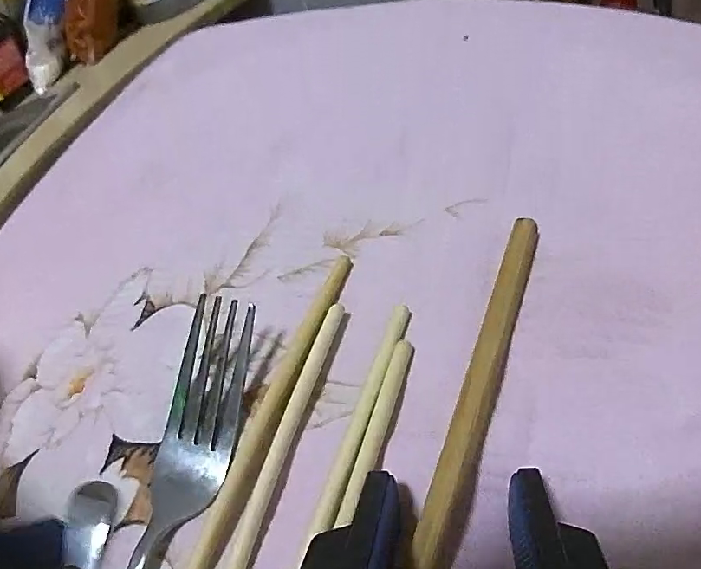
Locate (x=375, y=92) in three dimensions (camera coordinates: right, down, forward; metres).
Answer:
(0.009, -0.092, 0.243)

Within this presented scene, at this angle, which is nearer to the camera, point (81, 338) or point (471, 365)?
point (471, 365)

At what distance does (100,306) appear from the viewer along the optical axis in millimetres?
208

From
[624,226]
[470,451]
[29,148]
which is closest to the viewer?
[470,451]

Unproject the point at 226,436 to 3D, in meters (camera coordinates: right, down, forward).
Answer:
(-0.037, 0.043, 0.147)

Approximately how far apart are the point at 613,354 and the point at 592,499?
4.0 cm

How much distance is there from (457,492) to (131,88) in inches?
15.37

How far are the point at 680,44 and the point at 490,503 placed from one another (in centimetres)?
25.1

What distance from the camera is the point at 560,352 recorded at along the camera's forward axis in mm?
130

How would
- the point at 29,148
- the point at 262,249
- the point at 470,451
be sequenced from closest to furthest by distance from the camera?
the point at 470,451 → the point at 262,249 → the point at 29,148

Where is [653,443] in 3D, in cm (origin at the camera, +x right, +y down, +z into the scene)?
(7.0, 3.6, 10.5)

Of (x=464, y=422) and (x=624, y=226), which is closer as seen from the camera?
(x=464, y=422)

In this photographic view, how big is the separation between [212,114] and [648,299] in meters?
0.243

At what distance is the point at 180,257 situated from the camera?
0.206m

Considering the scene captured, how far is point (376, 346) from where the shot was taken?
0.151 m

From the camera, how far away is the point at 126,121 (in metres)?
0.333

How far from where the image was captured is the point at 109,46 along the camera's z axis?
553 mm

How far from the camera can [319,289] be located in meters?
0.172

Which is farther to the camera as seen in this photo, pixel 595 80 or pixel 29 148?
pixel 29 148

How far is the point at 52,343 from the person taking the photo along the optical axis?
20.5 cm

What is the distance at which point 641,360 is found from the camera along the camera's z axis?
12.1cm

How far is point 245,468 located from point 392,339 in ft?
0.180

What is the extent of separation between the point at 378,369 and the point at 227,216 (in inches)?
4.07
